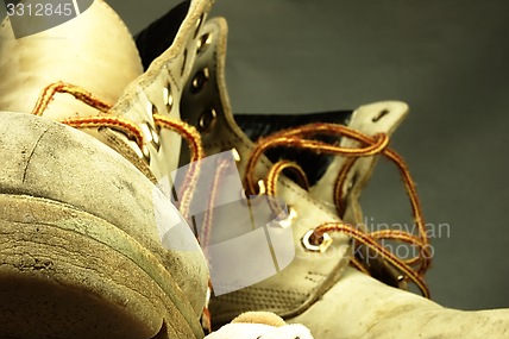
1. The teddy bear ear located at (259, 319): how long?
2.6 cm
